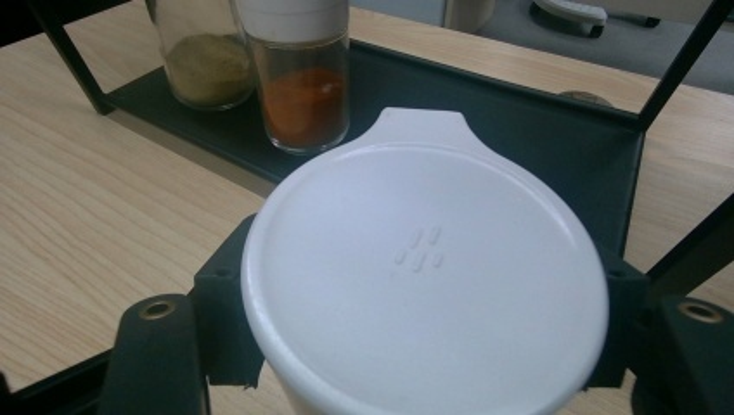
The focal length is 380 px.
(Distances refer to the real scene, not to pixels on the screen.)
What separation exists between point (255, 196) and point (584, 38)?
215.3 cm

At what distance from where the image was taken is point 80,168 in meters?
0.30

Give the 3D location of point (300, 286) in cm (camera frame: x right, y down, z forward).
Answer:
(-1.2, 1.4, 6.9)

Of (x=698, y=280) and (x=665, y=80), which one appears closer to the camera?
(x=698, y=280)

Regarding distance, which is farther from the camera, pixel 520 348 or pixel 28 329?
pixel 28 329

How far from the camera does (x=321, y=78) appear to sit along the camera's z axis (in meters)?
0.26

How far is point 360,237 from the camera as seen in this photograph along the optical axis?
77 mm

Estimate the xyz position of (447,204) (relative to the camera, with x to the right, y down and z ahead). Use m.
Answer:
(0.018, -0.001, 0.083)

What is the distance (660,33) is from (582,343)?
2501 mm

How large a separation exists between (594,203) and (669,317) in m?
0.23

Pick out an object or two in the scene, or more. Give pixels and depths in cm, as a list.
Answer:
- white lid (424, 267): 7.3 cm

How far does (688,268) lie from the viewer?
11.9 centimetres

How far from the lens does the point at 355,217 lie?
8.0 centimetres

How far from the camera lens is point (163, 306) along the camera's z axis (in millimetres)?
68

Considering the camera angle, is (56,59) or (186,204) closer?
(186,204)

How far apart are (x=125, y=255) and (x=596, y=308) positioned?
0.903 feet

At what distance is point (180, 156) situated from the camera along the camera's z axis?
0.32 meters

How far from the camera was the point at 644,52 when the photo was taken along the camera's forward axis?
1.77m
